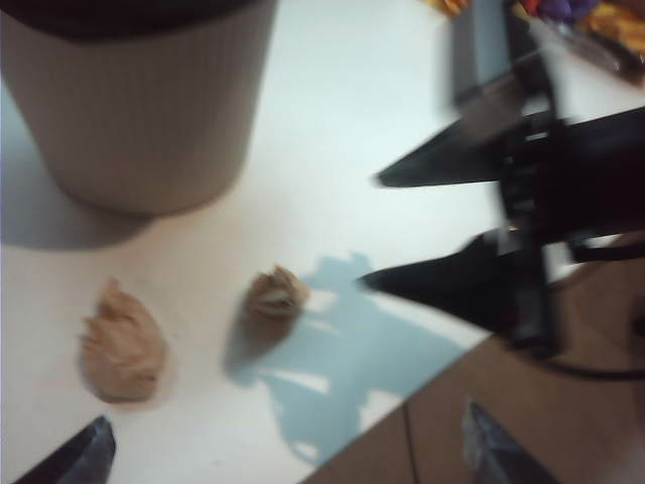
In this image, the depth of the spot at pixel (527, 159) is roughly 22.5cm.
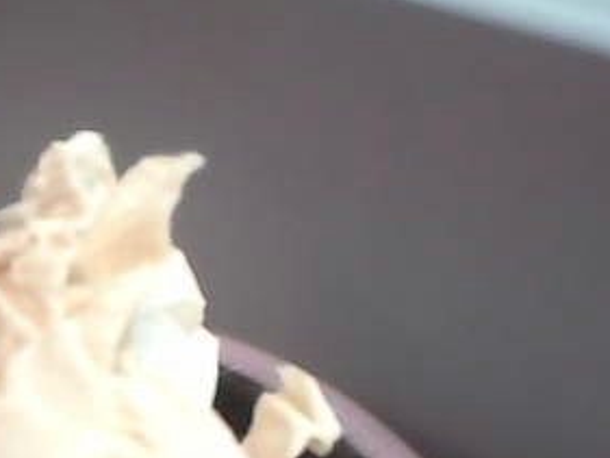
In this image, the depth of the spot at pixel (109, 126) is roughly 63.5cm.
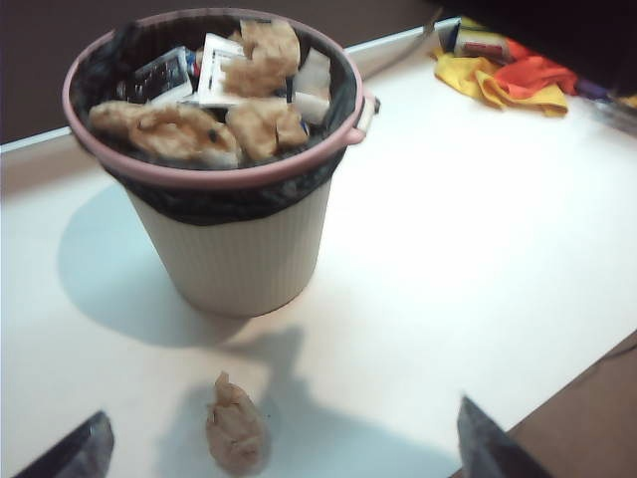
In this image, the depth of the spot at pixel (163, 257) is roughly 48.7cm.
